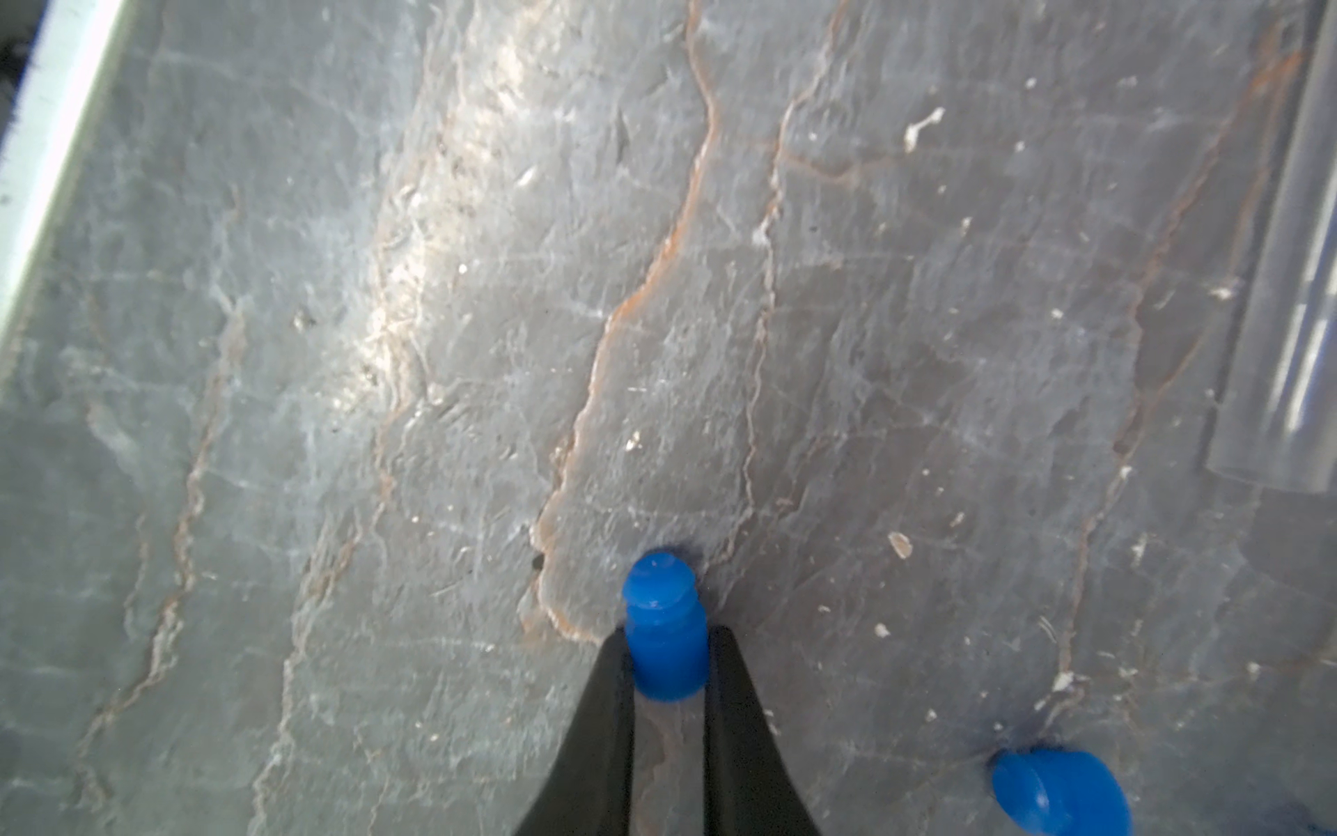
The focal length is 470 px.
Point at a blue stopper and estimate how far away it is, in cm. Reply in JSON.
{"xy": [663, 614], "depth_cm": 8.4}
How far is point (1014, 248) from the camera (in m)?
0.087
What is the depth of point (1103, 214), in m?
0.087
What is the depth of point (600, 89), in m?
0.078
